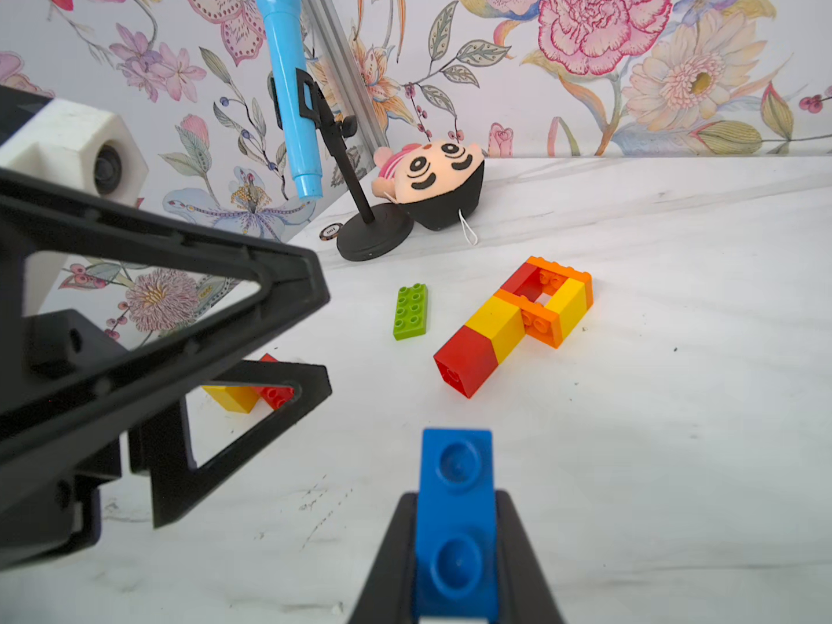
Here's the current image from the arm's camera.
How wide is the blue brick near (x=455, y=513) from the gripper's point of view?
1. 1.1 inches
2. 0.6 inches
2
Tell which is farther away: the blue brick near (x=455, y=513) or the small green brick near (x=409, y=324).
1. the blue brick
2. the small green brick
2
